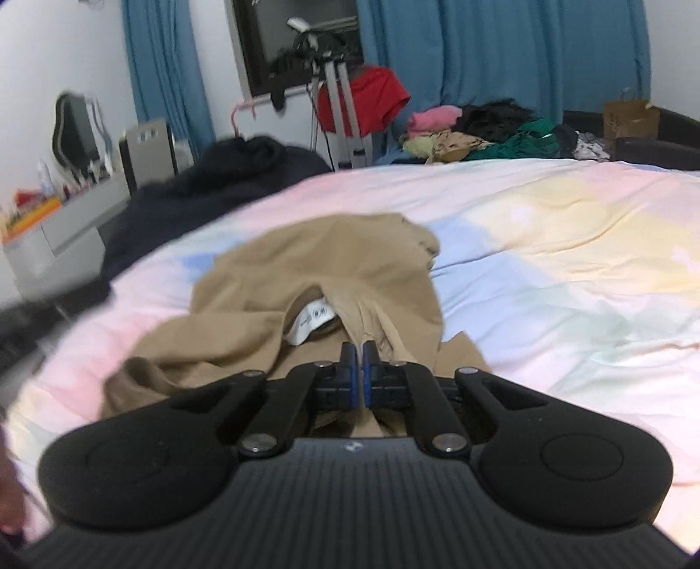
How far into the scene is the red cloth at x=372, y=96, counting from the camera?
The depth is 40.6 inches.

Please estimate how far the red cloth at x=372, y=96 lies from the pastel bedsheet at x=547, y=245.
My estimate is 36.2 inches.

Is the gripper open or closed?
The gripper is closed or very nearly closed, with its fingertips close together.

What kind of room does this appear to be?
A bedroom

What is the direct line distance between the point at x=418, y=146 and the spot at x=337, y=100?
Straight line: 14.2 inches.

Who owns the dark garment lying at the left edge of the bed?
The photo can't show who owns it.

